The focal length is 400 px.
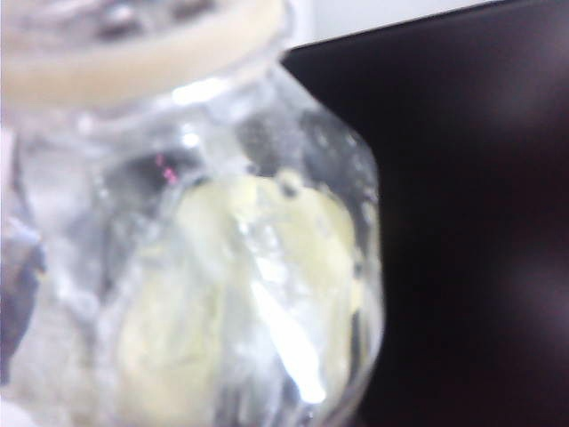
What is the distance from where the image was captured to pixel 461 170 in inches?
8.22

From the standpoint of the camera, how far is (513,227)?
202 millimetres

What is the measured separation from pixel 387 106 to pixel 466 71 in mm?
42

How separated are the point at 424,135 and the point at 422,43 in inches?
1.90

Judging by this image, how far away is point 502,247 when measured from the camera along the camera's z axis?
0.666 feet

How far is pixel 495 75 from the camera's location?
0.659 ft

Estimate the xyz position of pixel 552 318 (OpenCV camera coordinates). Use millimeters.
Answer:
(127, 51, 196)

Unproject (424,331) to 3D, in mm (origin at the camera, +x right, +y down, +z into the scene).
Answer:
(72, 64, 217)

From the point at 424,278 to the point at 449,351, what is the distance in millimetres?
40

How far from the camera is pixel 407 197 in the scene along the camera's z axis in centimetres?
21.7

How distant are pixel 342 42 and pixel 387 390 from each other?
194 mm

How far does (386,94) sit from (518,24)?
0.226 feet

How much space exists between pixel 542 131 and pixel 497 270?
0.07 meters

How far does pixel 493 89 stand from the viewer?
0.20 metres

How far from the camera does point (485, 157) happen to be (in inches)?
8.07

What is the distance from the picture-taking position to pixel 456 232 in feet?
0.69

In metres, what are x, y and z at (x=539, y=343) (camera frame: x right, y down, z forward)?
(0.122, 0.064, 0.199)

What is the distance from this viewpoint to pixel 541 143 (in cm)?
19.6
